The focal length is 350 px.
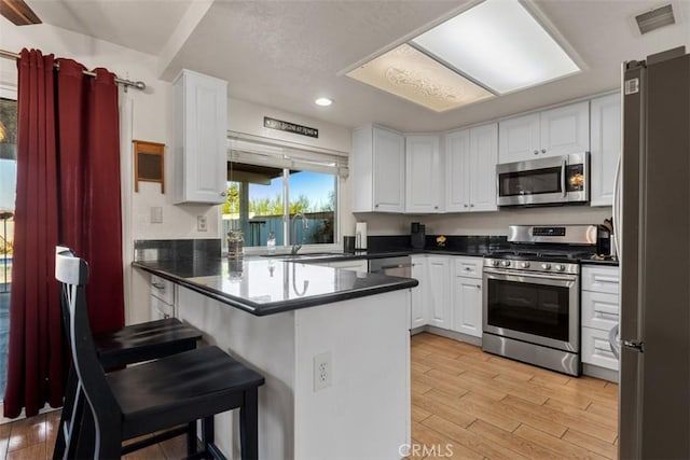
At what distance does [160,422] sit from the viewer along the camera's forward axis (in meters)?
1.00

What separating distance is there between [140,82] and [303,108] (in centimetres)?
133

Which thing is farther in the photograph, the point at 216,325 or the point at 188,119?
the point at 188,119

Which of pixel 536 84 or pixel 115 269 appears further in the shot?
pixel 536 84

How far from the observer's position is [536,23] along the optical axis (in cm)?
202

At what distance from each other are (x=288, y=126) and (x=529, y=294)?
2.68 metres

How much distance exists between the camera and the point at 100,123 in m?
2.27

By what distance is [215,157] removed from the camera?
8.46 ft

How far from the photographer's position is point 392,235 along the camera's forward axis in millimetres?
4391

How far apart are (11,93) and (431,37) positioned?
2.55 meters

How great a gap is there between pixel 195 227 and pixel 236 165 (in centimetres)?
69

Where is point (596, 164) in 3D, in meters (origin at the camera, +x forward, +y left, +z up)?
(2.99, -2.15, 0.56)

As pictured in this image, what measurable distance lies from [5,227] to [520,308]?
3.76 meters

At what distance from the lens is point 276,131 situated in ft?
10.9

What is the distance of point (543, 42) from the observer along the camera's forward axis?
88.2 inches

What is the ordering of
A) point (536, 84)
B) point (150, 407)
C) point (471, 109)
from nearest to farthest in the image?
point (150, 407) < point (536, 84) < point (471, 109)

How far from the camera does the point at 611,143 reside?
2.91 m

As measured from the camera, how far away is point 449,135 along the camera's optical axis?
4.05 m

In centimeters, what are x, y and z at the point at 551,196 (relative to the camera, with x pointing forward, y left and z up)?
(322, -190, 31)

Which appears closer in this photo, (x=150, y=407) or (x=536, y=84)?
(x=150, y=407)

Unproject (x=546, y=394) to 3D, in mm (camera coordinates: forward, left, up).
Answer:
(2430, -1393, -1143)

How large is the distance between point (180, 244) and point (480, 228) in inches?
125

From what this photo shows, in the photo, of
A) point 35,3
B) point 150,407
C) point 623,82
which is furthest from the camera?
point 35,3
